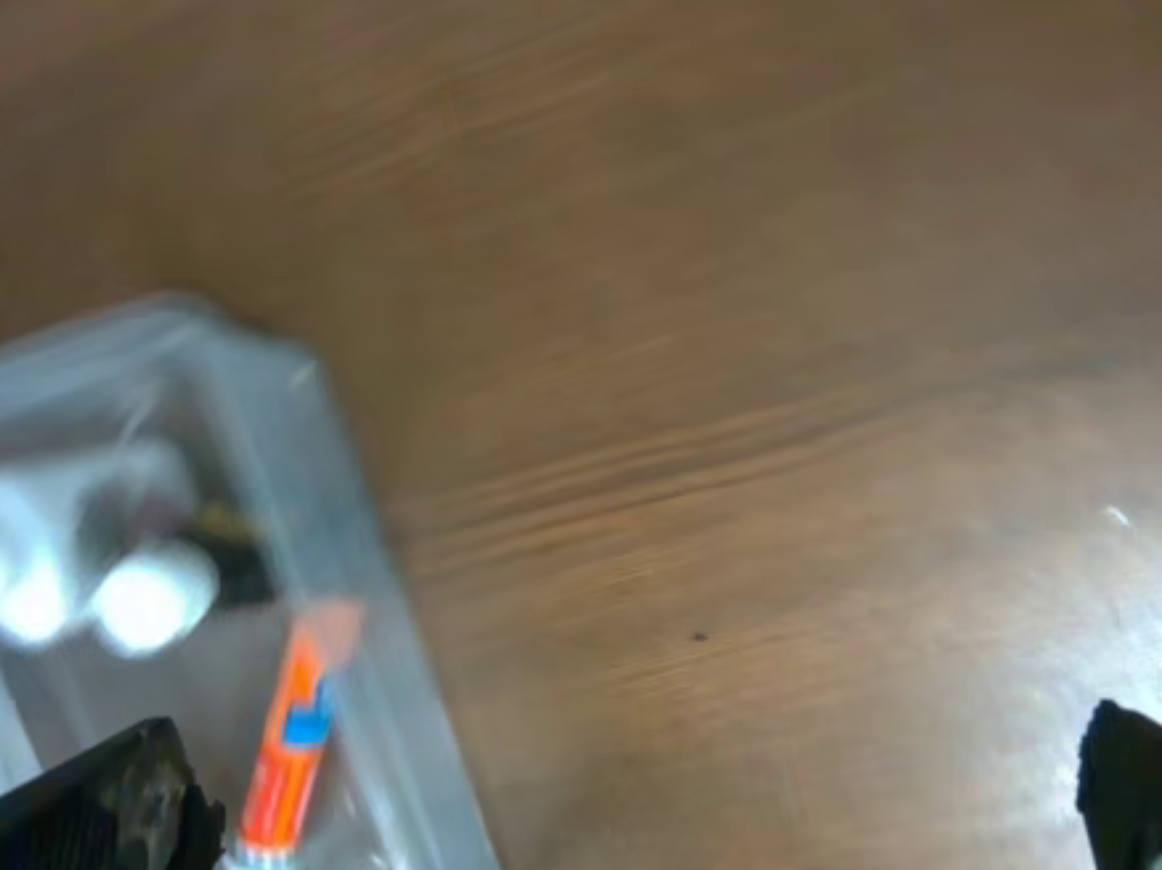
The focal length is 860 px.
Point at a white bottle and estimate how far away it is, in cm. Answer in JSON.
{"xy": [59, 510], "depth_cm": 31.2}
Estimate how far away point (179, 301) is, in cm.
38.9
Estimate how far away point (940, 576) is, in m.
0.367
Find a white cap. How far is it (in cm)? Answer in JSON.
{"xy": [152, 598], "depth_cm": 27.8}
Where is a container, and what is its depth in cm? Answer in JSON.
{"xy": [147, 372], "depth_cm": 30.4}
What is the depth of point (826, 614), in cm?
37.5
